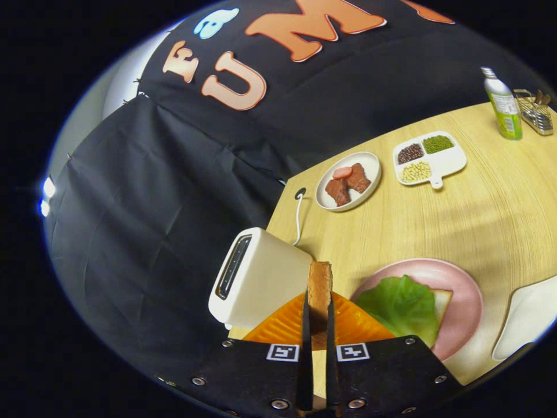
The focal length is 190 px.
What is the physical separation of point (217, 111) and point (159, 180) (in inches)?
19.36

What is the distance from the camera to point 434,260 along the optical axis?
0.574 feet

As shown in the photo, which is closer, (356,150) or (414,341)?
(414,341)

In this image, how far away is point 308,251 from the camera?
0.45m

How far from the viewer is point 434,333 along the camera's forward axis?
0.387 ft

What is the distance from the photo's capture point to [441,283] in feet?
0.53

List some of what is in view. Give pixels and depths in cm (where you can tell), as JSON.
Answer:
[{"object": "pink plate", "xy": [462, 293], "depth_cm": 12.6}, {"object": "white tray", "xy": [534, 314]}, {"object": "wooden table", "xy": [500, 209]}, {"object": "metal wire rack", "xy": [534, 113]}, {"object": "white cable", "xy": [297, 217]}, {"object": "green bottle", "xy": [504, 107]}]

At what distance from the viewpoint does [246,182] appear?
1071 mm

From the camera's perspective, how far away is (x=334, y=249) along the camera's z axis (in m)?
0.39

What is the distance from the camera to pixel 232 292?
0.27 m

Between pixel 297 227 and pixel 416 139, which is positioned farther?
pixel 297 227

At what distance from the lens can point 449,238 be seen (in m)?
0.20

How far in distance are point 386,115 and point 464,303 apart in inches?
25.53

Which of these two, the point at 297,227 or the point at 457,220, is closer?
the point at 457,220

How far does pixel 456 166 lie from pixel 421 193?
9.8cm

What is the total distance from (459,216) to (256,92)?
0.81 metres

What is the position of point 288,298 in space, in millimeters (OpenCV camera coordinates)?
(12, 193, 324)

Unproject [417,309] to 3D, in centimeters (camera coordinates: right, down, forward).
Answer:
(16.6, 14.8, 15.9)
